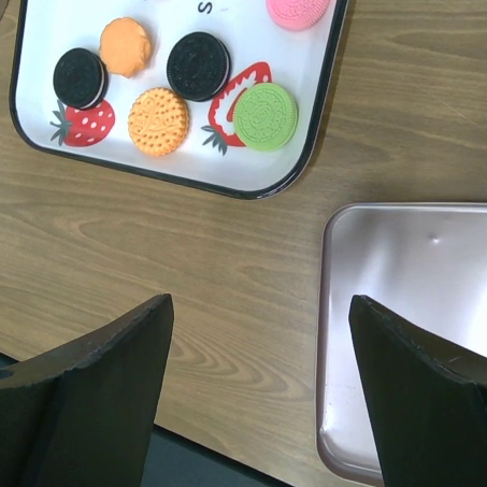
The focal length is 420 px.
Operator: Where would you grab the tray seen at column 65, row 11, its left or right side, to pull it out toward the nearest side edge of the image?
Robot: left
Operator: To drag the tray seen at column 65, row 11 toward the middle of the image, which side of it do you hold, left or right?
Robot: right
